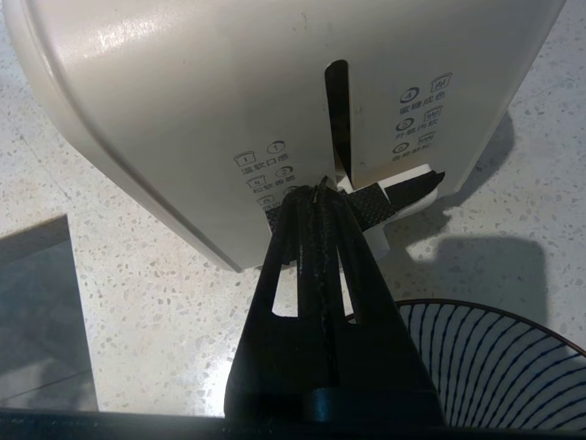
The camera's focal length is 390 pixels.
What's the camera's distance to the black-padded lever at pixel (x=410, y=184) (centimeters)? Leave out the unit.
12.3
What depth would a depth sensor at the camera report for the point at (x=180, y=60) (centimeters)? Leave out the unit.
7.2
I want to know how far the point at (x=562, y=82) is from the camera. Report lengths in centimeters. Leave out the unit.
23.7
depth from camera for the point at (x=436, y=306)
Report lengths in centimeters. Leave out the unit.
19.0
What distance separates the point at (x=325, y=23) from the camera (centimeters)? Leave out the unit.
7.1
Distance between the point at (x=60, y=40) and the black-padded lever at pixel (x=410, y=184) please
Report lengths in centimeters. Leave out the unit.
9.8
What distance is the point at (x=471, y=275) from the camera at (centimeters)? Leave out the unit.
21.4
